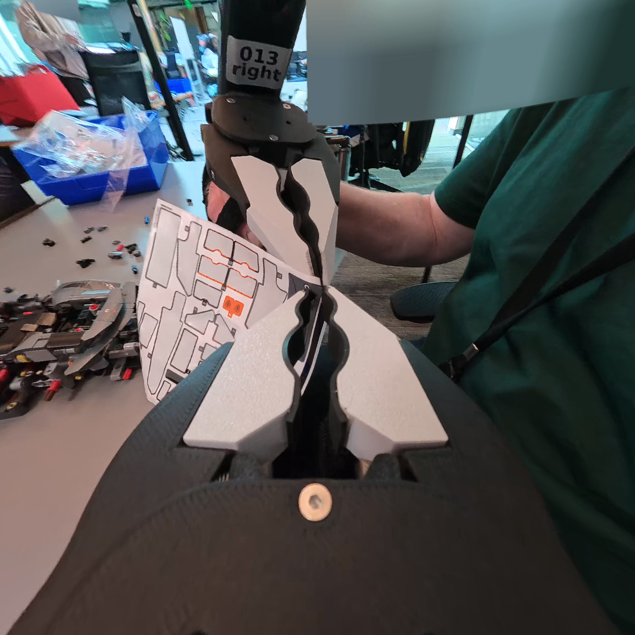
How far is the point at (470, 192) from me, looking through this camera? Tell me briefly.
The z-distance from the camera to the point at (470, 192) is 31.8 cm.
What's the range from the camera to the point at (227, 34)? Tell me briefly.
The point at (227, 34) sits 15.5 cm from the camera.
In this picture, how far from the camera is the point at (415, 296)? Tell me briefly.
Along the camera's viewing axis, the point at (415, 296) is 47.8 cm out.
